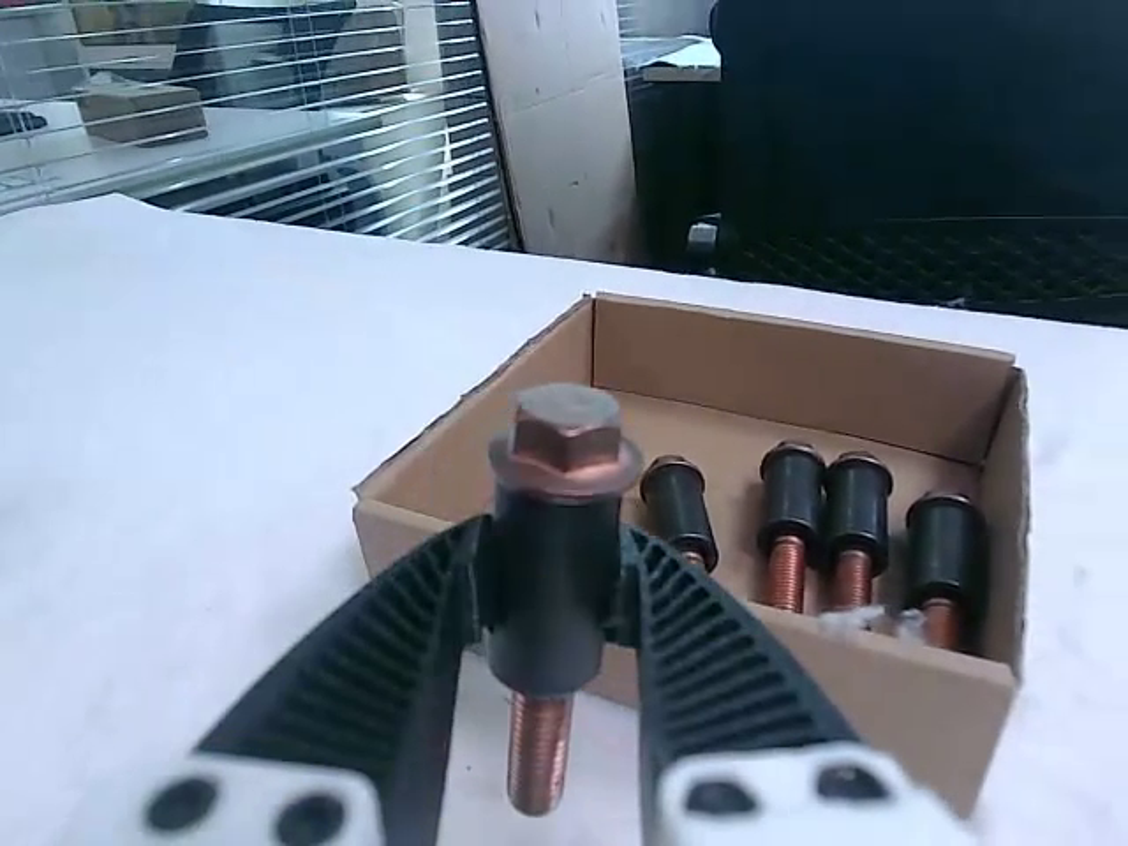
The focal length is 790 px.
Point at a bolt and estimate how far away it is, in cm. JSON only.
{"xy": [794, 467], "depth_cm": 24.4}
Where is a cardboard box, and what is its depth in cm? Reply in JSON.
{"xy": [714, 386], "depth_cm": 30.5}
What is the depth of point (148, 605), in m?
0.243
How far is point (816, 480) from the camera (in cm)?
24.1
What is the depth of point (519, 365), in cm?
26.5
